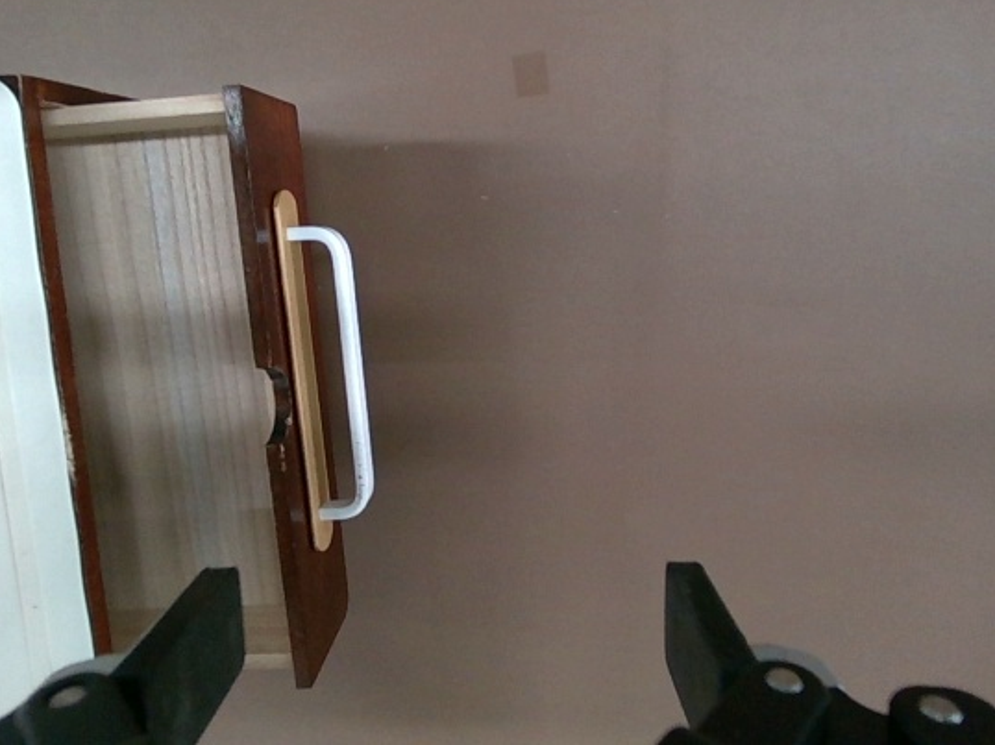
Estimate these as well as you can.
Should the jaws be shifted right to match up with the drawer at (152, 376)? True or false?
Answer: False.
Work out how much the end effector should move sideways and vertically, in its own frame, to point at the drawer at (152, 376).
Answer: It's 18.6 cm to the left and 2.6 cm down in the gripper's frame.
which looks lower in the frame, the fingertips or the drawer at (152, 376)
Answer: The fingertips are lower in the frame.
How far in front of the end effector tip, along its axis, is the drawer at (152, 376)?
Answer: 24.7 cm or so.
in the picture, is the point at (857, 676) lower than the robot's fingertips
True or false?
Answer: True.
